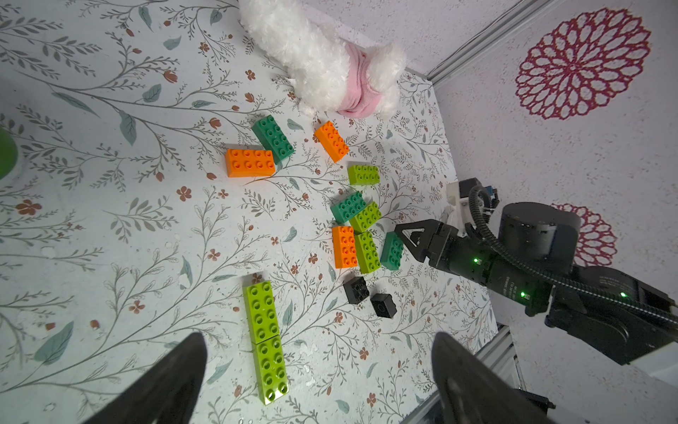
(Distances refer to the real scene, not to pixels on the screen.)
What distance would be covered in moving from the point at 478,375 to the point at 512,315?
0.804 m

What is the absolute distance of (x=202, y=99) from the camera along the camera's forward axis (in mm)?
333

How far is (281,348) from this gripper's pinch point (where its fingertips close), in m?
0.241

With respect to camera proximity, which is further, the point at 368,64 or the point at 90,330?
the point at 368,64

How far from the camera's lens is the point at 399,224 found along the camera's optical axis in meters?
0.460

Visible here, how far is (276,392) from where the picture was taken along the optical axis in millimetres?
285

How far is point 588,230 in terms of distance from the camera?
1.801ft

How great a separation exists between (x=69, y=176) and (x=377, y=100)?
0.426m

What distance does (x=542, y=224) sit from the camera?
0.844 ft

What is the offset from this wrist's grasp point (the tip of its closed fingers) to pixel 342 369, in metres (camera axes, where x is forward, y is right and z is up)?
(0.265, 0.030, -0.176)

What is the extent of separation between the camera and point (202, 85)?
0.338 metres

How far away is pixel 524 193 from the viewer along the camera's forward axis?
0.631m

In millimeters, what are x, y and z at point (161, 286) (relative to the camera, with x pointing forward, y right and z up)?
(263, -178, -80)

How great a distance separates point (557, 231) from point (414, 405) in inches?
14.13

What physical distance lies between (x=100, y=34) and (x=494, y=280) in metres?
0.580

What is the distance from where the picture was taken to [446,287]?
21.71 inches

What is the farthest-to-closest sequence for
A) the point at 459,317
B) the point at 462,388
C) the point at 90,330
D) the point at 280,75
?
the point at 459,317, the point at 280,75, the point at 90,330, the point at 462,388

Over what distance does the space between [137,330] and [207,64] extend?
33.6cm

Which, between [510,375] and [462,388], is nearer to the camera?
[462,388]

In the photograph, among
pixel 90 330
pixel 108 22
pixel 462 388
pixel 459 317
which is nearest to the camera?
pixel 462 388

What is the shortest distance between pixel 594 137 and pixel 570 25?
0.239 m

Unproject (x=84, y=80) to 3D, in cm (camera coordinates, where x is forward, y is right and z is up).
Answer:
(26.5, -26.7, 13.6)

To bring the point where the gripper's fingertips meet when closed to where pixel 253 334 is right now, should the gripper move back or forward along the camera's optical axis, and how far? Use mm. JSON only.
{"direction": "forward", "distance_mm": 193}

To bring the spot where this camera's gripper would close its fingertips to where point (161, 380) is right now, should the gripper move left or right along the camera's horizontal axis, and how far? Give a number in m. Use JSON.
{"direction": "left", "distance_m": 0.047}

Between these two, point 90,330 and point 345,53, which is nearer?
point 90,330

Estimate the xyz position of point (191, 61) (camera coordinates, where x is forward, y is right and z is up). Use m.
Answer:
(0.337, -0.185, 0.197)

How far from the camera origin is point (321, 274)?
0.376 metres
